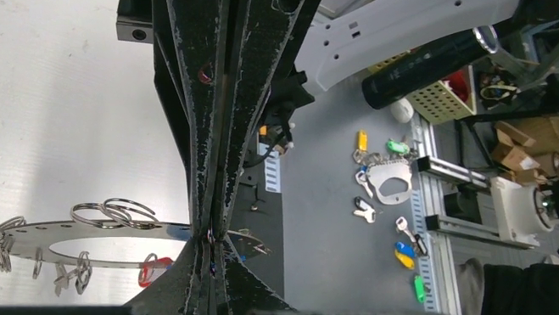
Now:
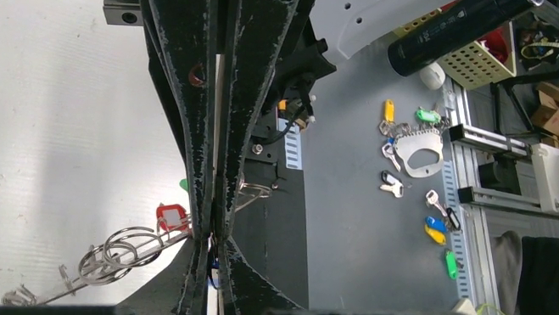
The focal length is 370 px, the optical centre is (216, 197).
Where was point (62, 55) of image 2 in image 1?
[53, 73]
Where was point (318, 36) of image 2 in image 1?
[298, 69]
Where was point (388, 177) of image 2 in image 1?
[361, 203]
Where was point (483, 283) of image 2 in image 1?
[449, 307]
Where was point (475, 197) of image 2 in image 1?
[441, 225]
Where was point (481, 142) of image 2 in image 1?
[446, 173]
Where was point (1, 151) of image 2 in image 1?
out of view
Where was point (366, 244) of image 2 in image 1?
[339, 266]
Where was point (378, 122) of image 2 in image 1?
[352, 151]
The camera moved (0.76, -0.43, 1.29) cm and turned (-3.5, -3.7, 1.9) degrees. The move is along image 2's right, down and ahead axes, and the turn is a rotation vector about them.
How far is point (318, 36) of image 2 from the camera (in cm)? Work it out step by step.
Match in image 1: (298, 69)
Lens distortion: small
Without the rotation = (298, 69) rotated by (3.5, 3.7, -1.9) degrees = (321, 38)
Shift in x = 321 - 318 = 3 px, too small to triangulate
Depth by eye ≈ 38.7 cm
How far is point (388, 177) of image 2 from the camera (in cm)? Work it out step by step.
Match in image 1: (361, 203)
Lens distortion: small
Without the rotation = (361, 203) rotated by (3.5, 3.7, -1.9) degrees = (389, 175)
Shift in y = 175 - 177 = -2 px, too small to triangulate
Depth by eye ≈ 61.0 cm
